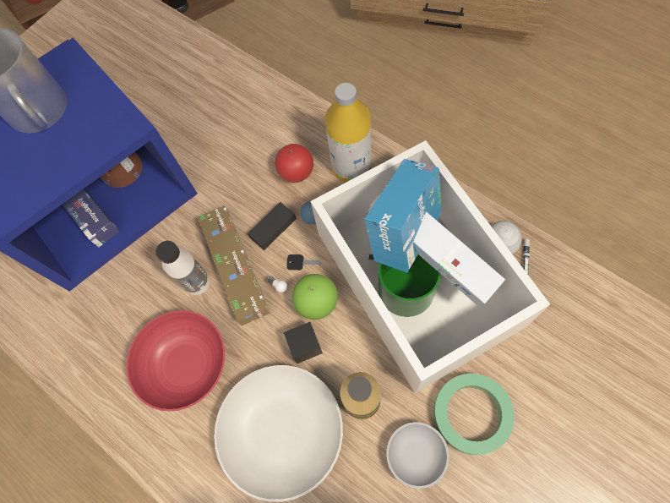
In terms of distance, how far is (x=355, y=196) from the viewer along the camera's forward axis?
82.3cm

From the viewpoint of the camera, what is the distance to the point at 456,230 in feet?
2.786

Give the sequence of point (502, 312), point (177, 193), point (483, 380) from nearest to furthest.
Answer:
point (483, 380), point (502, 312), point (177, 193)

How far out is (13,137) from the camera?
774mm

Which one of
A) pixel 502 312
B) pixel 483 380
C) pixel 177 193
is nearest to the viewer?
pixel 483 380

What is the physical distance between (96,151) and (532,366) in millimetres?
703

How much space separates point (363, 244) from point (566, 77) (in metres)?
1.662

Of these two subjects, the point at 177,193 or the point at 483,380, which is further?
the point at 177,193

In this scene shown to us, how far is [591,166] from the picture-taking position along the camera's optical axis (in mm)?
1969

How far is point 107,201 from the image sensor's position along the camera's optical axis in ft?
3.063

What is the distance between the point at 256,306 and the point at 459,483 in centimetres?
38.6

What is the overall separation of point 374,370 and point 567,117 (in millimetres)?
1653

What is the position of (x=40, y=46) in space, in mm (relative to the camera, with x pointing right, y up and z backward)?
(-608, 424, -1104)

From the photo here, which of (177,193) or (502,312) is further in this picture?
(177,193)

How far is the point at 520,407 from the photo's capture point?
0.774 m

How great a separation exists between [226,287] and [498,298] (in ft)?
1.395

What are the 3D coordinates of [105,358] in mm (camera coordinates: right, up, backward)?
(-363, -168, -845)

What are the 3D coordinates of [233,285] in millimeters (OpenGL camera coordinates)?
(-159, -53, -840)

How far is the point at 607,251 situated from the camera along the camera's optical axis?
6.043ft

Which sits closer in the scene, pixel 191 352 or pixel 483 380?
pixel 483 380

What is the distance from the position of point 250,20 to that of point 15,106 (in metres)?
1.827

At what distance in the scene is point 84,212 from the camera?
886 mm

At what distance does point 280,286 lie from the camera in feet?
2.784
